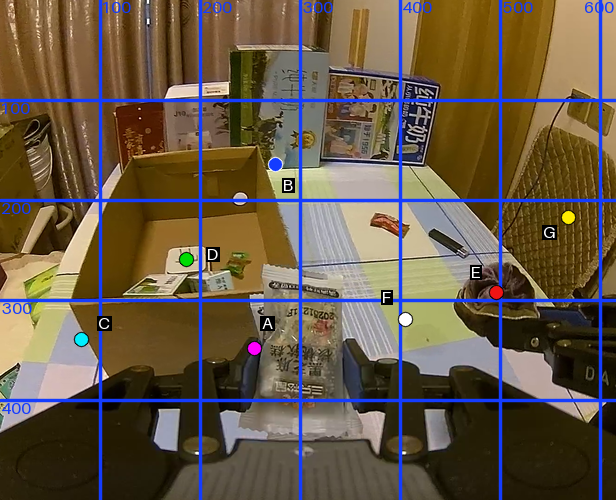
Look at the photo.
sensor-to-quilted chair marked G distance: 79.8 centimetres
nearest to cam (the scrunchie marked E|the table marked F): The scrunchie
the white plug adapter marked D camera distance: 46.3 centimetres
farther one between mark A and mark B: Mark B
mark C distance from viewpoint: 36.5 centimetres
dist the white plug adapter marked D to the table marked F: 31.2 centimetres
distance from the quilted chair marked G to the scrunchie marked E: 90.1 centimetres
